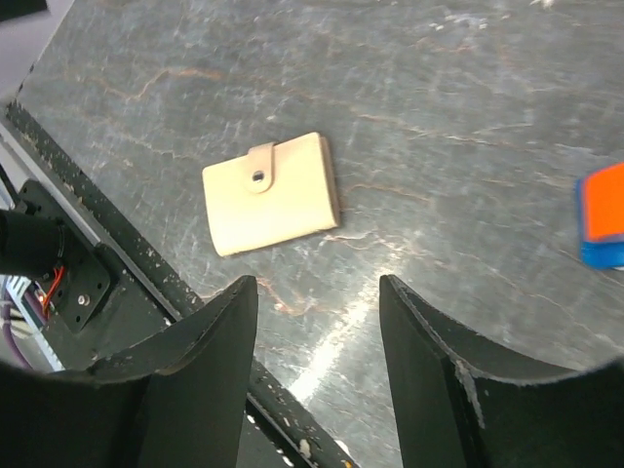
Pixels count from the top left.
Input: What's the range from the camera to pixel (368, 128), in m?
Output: 0.324
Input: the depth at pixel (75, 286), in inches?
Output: 16.4
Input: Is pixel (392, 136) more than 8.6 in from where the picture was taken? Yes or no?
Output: Yes.
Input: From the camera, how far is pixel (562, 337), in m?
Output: 0.243
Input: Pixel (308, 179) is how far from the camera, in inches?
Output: 12.5
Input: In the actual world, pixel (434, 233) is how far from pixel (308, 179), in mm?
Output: 100
